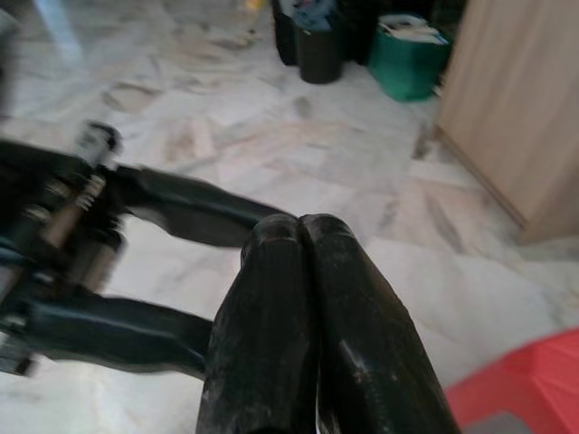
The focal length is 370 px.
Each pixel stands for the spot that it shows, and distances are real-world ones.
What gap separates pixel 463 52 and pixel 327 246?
4.415 ft

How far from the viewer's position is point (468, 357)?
2.947ft

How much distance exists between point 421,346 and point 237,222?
86mm

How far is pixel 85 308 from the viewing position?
0.363 ft

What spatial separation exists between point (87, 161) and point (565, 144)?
43.45 inches

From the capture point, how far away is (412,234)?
115.2 cm

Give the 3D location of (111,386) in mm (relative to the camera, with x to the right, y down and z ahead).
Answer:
(-435, 427, 896)

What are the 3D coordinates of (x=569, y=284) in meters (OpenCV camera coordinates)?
(0.789, 0.198, 1.013)

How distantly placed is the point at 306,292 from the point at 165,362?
5.8 centimetres

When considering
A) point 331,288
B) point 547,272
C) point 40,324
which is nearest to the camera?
point 331,288

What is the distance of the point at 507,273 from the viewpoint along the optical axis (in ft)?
3.424

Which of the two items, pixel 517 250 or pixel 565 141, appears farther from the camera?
pixel 517 250

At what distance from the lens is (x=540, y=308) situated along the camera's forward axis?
969 millimetres

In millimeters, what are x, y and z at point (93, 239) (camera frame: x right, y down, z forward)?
(-75, 10, 141)

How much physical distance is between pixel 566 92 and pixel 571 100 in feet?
0.076

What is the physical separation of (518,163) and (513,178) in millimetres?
52

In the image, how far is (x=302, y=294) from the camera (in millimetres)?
62

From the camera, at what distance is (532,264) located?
106.1 centimetres

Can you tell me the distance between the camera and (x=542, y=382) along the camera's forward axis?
458mm

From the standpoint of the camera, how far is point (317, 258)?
0.240 feet

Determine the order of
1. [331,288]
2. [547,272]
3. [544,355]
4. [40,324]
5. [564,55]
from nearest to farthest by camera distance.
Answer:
[331,288], [40,324], [544,355], [564,55], [547,272]

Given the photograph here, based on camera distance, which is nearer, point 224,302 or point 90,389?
point 224,302
